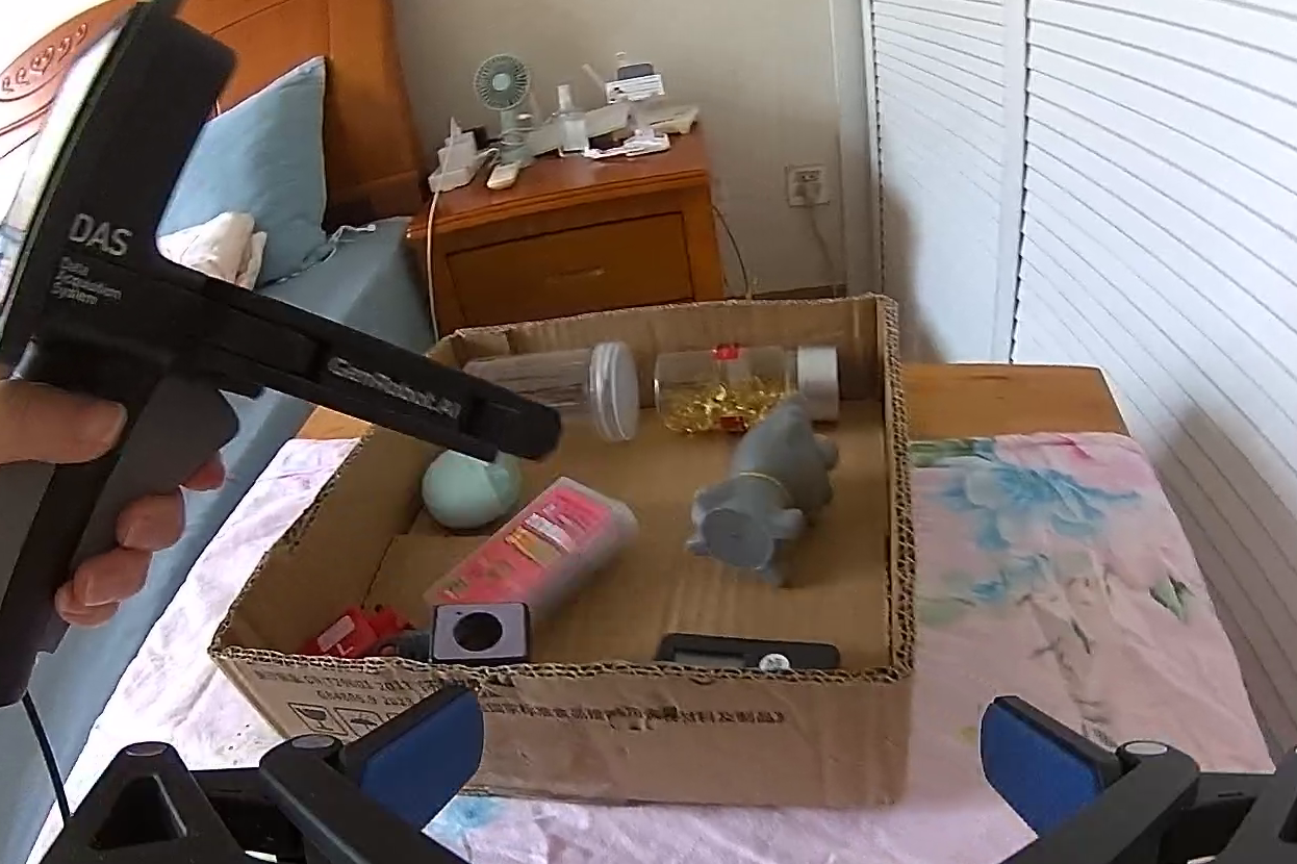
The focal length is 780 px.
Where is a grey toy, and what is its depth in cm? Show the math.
Location: (774, 487)
Edges: (724, 562), (809, 418)
Span in the image = √((809 - 724)² + (562 - 418)²) = 167 px
Real span ≈ 6.8 cm
Distance = focal length × real span / span in the image = 780 × 6.8 / 167 = 31.8 cm
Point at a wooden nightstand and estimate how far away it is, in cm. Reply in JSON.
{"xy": [584, 234], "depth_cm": 110.3}
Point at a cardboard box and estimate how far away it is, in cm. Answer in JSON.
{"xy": [590, 722], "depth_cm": 22.7}
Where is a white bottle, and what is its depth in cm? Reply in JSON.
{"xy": [573, 126], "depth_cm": 118.5}
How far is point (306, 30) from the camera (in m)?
1.007
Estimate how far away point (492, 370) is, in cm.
39.8
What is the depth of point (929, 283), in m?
1.201
